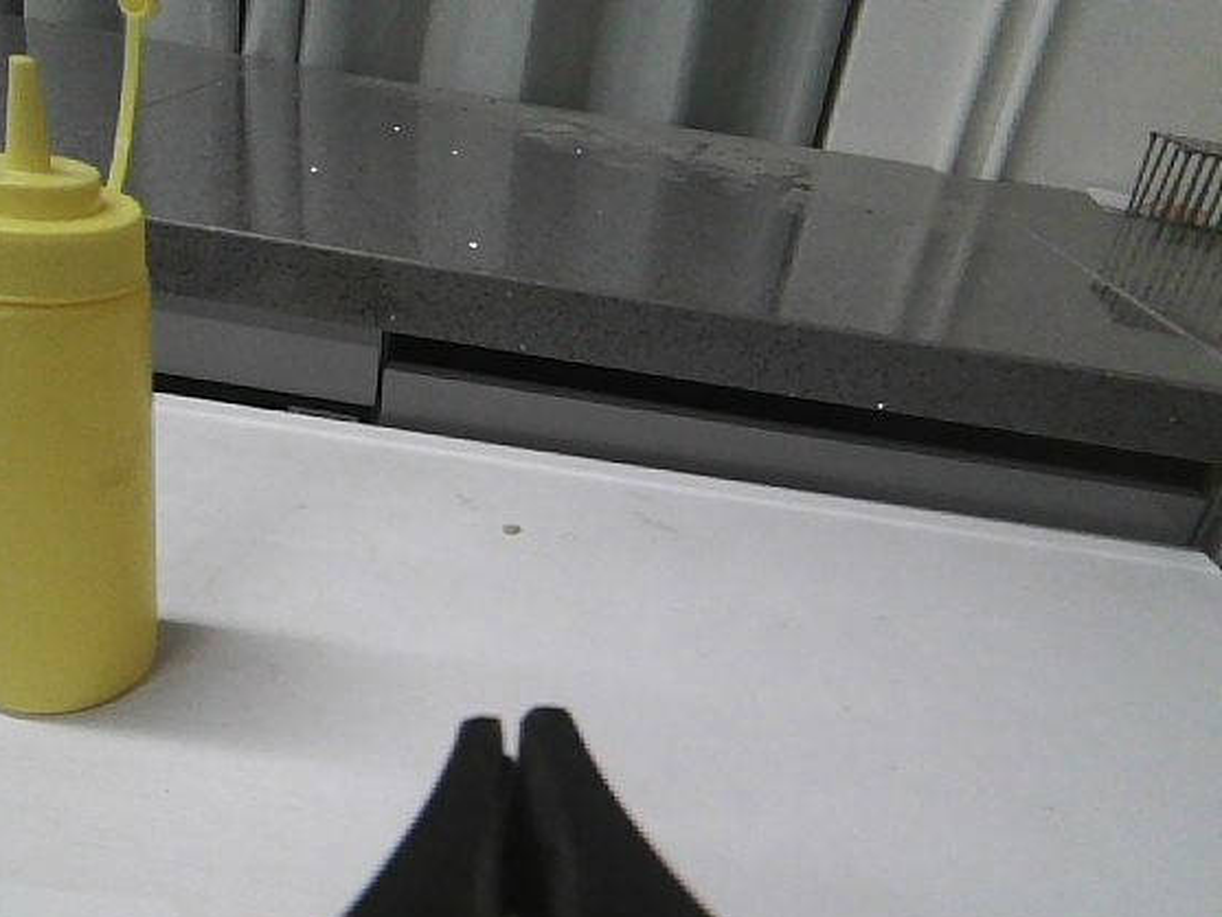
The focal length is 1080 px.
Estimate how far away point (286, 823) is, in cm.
33.2
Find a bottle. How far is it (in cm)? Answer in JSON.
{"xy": [29, 251], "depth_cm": 28.7}
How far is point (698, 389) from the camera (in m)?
0.602
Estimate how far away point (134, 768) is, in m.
0.343
